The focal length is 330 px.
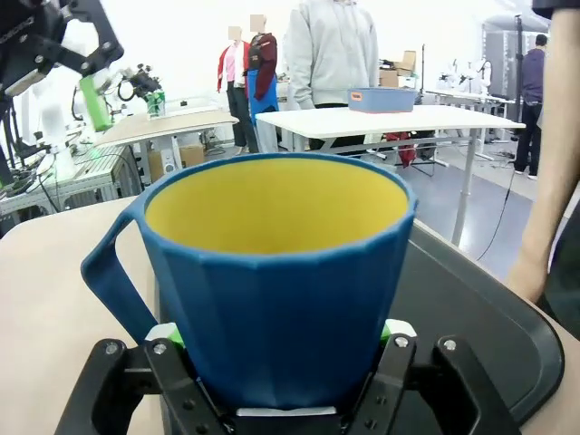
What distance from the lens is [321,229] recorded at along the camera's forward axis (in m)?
0.13

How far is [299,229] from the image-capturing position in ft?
0.44

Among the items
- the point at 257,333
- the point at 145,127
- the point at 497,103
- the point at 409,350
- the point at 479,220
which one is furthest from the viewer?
the point at 497,103

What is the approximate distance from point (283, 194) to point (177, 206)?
43mm

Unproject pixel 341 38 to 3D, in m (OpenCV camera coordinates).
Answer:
(0.239, -0.891, 1.375)

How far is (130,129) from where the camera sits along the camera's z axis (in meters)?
1.36

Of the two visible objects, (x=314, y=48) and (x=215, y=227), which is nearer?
(x=215, y=227)

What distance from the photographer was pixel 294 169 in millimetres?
125

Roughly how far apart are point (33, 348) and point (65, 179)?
1264mm

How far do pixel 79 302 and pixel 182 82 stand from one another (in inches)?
149.83

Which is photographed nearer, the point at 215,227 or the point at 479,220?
the point at 215,227

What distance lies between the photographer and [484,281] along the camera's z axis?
0.825ft

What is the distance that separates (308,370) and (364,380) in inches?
1.13

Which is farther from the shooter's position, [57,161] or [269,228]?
[57,161]

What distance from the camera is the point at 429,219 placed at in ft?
7.64

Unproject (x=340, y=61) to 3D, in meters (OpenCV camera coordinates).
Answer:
(0.235, -0.785, 1.420)

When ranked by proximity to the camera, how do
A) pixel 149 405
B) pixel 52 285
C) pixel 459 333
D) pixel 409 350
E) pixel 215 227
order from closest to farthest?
pixel 409 350
pixel 215 227
pixel 149 405
pixel 459 333
pixel 52 285

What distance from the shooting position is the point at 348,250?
61 mm

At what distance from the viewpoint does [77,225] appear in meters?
0.41

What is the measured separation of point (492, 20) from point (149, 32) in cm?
592.1

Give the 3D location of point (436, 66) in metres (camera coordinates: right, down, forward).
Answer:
(2.325, -2.543, 4.459)

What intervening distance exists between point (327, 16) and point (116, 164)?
120.7cm

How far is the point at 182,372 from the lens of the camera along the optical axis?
3.37 inches
